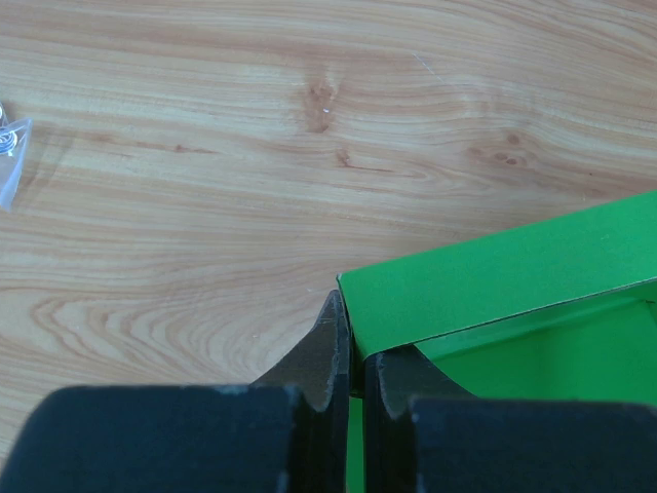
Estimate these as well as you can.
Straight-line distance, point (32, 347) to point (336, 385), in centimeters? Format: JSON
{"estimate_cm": 16.8}
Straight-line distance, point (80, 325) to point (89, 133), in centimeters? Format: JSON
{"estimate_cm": 9.0}
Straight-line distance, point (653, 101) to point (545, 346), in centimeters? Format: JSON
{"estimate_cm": 13.0}
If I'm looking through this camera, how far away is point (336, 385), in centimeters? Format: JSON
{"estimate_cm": 7.6}
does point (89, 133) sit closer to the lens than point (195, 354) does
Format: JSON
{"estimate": false}
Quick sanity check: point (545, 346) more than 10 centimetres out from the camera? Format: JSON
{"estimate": true}
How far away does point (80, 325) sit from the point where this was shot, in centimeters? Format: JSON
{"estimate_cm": 19.1}
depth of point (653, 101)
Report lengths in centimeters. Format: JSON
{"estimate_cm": 19.6}
